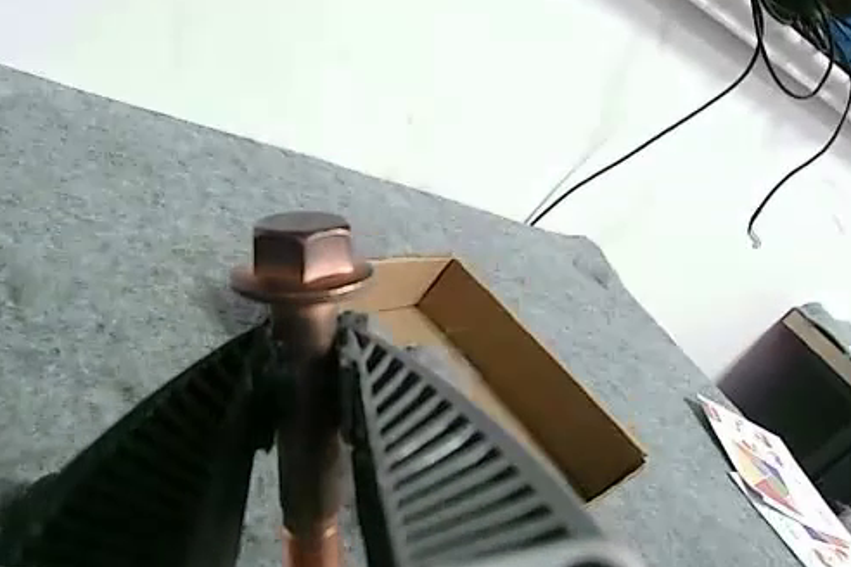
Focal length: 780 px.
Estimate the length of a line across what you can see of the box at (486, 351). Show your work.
True size ≈ 17.0 cm
Opposite edges: (377, 261), (632, 473)
Apparent size = √((632 - 377)² + (473 - 261)²) = 332 px
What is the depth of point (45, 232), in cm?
35.1
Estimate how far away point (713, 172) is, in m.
0.915
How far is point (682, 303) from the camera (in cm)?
111.6
